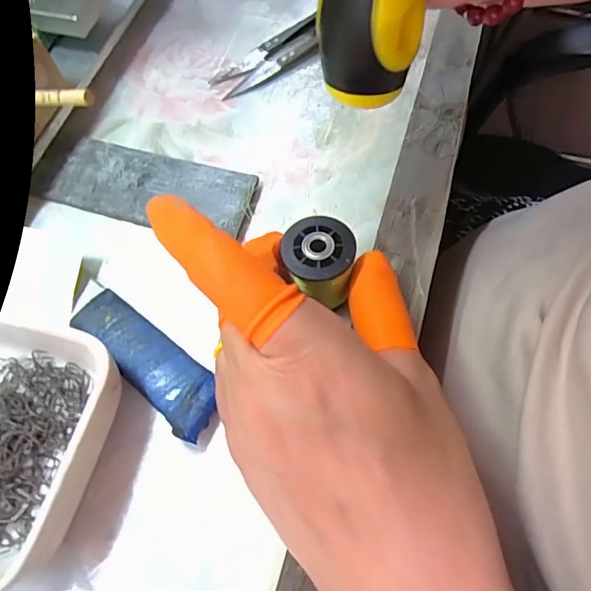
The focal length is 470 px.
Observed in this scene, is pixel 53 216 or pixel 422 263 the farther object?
pixel 53 216

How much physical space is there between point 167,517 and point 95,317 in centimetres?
8.1

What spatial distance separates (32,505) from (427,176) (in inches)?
8.10

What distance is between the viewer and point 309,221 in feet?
0.577

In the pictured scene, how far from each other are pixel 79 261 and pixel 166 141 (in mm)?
75

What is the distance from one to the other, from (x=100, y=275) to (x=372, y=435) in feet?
0.464

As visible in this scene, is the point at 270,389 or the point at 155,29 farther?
the point at 155,29

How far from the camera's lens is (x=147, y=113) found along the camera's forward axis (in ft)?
0.801

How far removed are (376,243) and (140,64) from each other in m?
0.167

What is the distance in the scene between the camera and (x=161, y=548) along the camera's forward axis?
0.158m

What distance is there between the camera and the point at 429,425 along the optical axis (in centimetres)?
12.7

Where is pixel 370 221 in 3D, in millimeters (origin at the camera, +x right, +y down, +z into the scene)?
(34, -33, 209)

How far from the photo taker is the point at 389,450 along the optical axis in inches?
4.73

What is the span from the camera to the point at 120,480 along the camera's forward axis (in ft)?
0.556

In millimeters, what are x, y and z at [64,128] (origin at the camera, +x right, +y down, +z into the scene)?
(-117, -85, 237)

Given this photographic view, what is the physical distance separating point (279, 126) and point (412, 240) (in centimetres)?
9.1

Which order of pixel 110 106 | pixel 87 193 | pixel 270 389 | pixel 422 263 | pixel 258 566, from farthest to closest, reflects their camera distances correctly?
pixel 110 106 > pixel 87 193 > pixel 422 263 > pixel 258 566 > pixel 270 389

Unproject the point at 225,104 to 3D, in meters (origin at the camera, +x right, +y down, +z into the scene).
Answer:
(-0.036, -0.099, 0.243)

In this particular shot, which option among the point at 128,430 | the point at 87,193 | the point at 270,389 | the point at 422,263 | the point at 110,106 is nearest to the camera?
the point at 270,389

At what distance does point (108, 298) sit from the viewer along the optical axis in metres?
0.194

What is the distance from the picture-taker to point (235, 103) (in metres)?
0.242

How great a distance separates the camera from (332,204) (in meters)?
0.213
